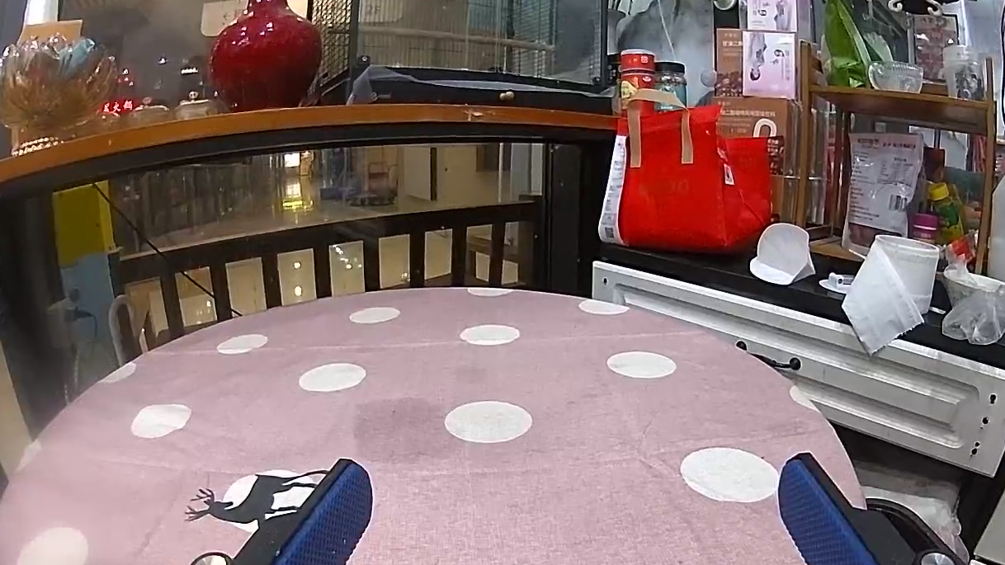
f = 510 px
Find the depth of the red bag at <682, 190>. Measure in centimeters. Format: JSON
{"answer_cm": 84.2}
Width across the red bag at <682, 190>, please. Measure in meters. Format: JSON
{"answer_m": 0.304}
